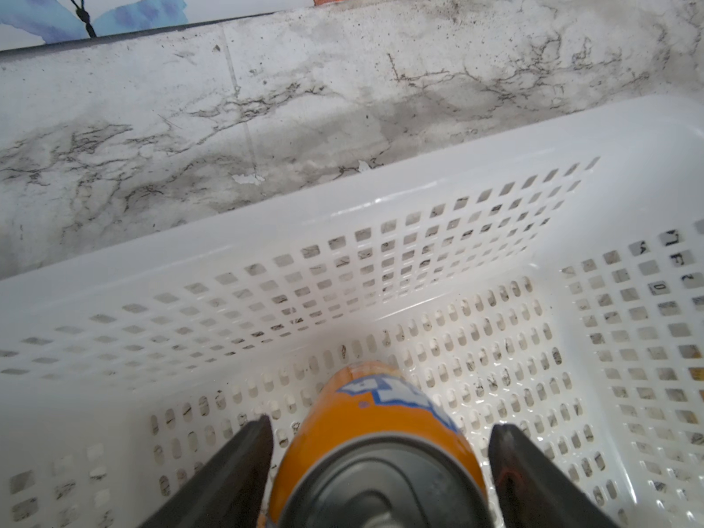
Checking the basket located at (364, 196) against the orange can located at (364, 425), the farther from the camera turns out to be the basket.
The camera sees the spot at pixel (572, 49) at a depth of 245 mm.
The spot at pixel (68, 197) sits 215 mm from the camera.
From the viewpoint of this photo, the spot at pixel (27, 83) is 233 mm away.
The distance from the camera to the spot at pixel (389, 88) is 235 mm.
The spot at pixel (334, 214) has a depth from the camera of 102 mm.
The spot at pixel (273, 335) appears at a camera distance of 167 mm.
